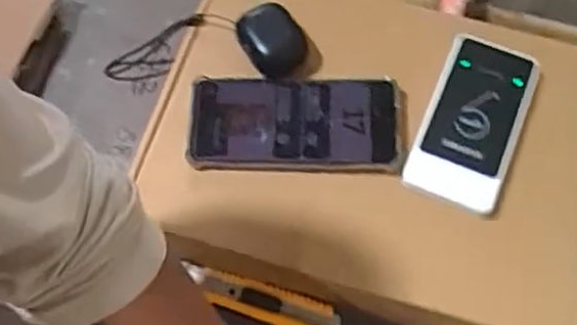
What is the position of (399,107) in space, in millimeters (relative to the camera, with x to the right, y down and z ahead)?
(87, -43, 530)

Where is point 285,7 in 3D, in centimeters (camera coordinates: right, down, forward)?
(-0.2, -12.6, 55.2)

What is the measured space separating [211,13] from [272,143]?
0.418ft

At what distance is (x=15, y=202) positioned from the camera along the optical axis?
0.298 metres

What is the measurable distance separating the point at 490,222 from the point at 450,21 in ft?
0.578

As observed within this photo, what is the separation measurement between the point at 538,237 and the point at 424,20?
0.202m

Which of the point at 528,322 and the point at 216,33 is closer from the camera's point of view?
the point at 528,322

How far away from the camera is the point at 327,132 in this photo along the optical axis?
52.1cm

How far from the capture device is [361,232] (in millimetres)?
507

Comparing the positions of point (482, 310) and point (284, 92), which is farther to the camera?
point (284, 92)

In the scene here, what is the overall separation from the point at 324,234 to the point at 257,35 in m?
0.173

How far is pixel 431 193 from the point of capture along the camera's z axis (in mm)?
512

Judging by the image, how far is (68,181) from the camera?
0.331 m

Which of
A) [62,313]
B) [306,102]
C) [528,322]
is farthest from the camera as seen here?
[306,102]

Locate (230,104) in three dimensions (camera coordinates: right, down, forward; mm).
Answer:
(-45, -46, 535)

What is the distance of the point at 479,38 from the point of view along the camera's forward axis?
55.5 centimetres

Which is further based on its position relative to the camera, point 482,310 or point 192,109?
point 192,109

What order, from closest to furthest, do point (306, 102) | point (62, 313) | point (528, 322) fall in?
point (62, 313)
point (528, 322)
point (306, 102)

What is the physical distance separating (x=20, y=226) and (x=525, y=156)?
38.0cm

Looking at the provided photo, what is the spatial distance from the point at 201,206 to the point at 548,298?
0.265 meters

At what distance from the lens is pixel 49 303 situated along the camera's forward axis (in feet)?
1.167

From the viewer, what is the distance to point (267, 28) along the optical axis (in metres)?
0.554

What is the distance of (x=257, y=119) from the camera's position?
1.733 ft
